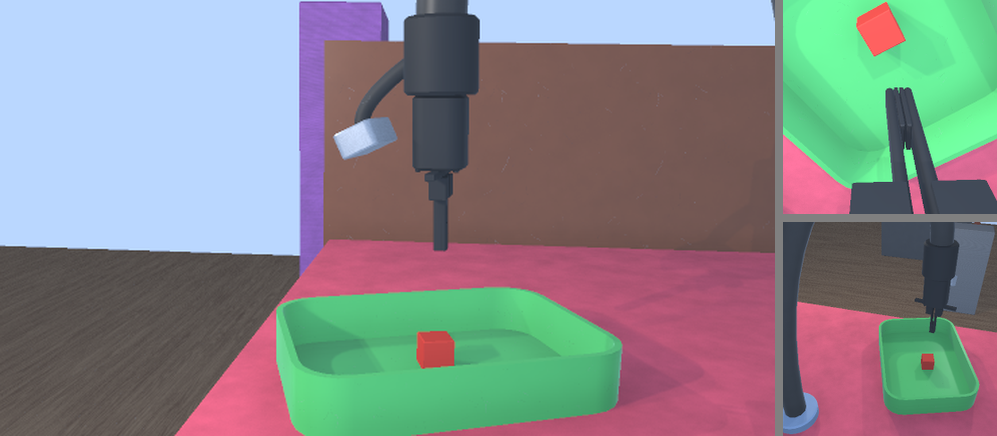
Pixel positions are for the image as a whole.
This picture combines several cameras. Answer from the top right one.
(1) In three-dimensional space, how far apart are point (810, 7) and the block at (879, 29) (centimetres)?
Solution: around 6.5 centimetres
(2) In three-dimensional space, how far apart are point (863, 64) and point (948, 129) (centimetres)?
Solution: around 11.1 centimetres
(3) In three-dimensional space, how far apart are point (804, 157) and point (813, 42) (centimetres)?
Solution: around 15.0 centimetres
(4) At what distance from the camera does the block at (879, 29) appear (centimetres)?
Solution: around 16.7 centimetres
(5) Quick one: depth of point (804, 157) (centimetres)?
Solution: around 28.7 centimetres
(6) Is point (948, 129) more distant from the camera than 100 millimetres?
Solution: yes
